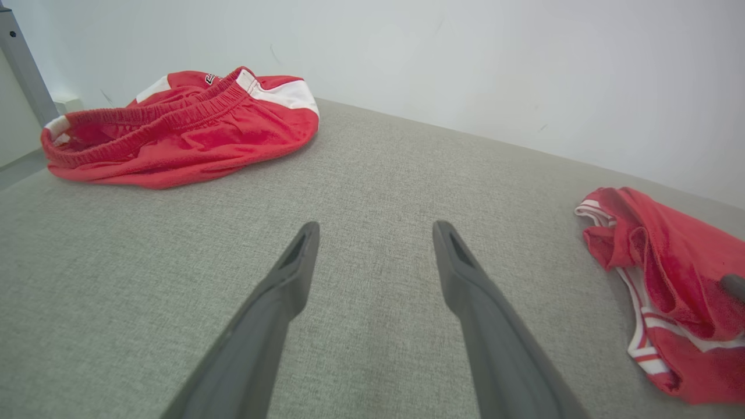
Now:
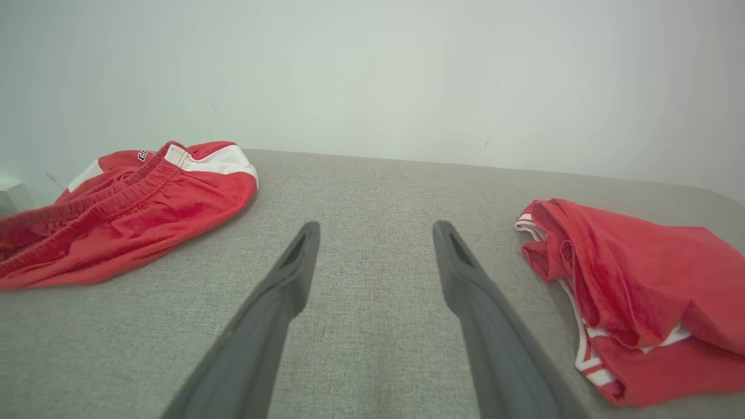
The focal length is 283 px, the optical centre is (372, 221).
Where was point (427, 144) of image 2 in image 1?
[482, 120]
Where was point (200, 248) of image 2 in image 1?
[262, 174]
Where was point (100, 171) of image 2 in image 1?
[168, 87]
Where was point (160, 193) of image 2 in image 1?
[230, 114]
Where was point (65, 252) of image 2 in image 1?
[134, 155]
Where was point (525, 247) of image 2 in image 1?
[587, 230]
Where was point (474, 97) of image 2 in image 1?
[543, 78]
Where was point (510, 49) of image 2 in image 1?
[593, 31]
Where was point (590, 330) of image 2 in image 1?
[649, 320]
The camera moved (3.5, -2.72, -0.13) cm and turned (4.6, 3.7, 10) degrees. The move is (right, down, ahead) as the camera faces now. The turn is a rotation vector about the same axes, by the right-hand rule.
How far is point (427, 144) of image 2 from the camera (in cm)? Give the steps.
Match in image 1: (482, 120)
Lens distortion: small
With the camera's turn undone = (482, 120) rotated by (-4.6, -3.7, -10) degrees = (443, 132)
Parallax in x = 443 - 427 = 16 px
Pixels from centre = 443 - 372 = 71 px
Depth = (focal length * move right - pixels from centre * move ahead) / parallax = (283 * 3.5 - 71 * (-0.13)) / 16 = (990.5 - (-9.23)) / 16 = 999.73 / 16 = 62.5 cm
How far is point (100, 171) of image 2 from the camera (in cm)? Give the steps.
Match in image 1: (168, 87)
Lens distortion: too large to triangulate
Estimated depth ≈ 31.0 cm
